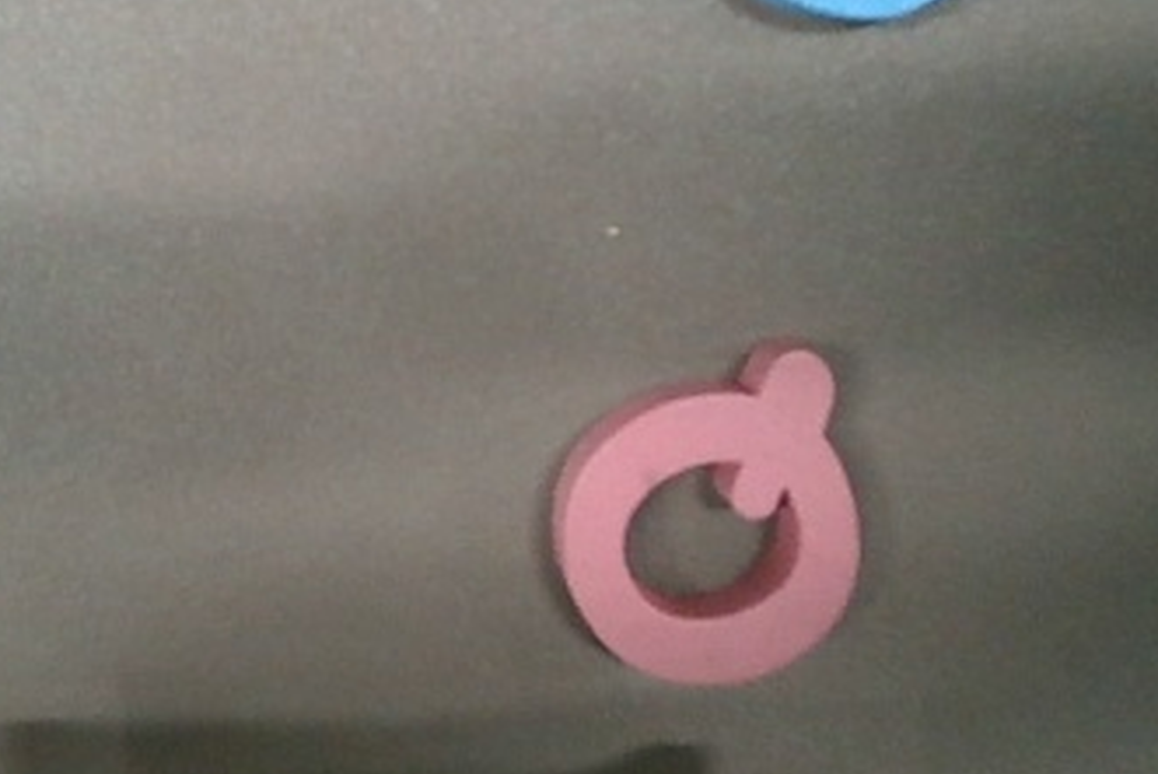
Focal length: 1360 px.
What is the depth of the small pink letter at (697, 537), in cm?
14.6
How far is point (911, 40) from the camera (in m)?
0.145
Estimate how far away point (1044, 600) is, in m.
0.155
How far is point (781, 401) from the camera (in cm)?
14.4
